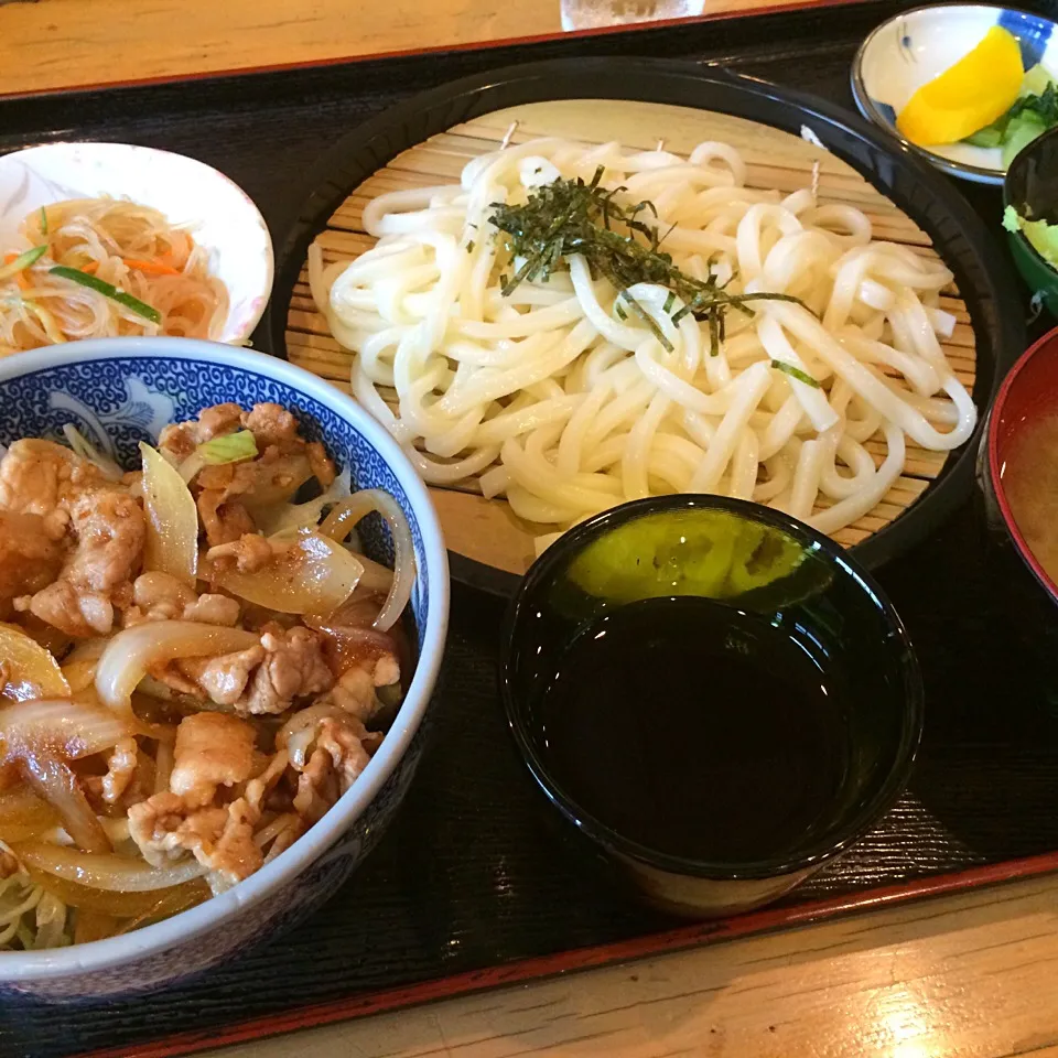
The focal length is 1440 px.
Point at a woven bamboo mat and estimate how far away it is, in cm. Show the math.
Pixel: (639, 132)
Edge pixels: (298, 287), (953, 287)
Apparent size = 953 - 298 = 655 px
Actual size ≈ 21.2 cm
Depth = focal length × actual size / apparent size = 1440 × 21.2 / 655 = 46.6 cm
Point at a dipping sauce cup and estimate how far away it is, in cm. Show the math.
Pixel: (709, 697)
Edge pixels: (547, 551), (861, 835)
Apparent size = √((861 - 547)² + (835 - 551)²) = 423 px
Actual size ≈ 9.6 cm
Depth = focal length × actual size / apparent size = 1440 × 9.6 / 423 = 32.7 cm
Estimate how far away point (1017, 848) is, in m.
0.34
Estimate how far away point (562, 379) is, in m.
0.42
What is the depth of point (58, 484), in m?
0.31
